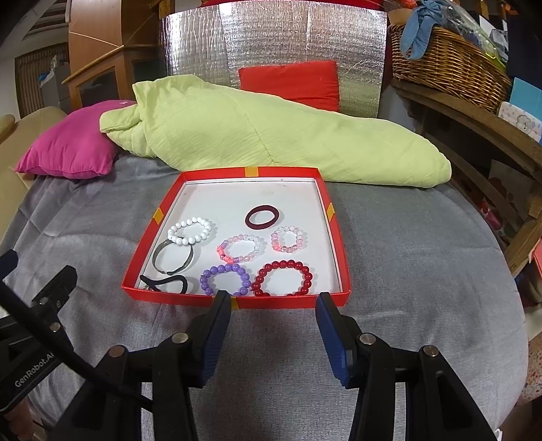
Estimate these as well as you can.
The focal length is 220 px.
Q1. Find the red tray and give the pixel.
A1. (334,233)

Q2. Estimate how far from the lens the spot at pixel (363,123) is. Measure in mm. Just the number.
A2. 462

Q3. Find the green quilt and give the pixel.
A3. (268,142)

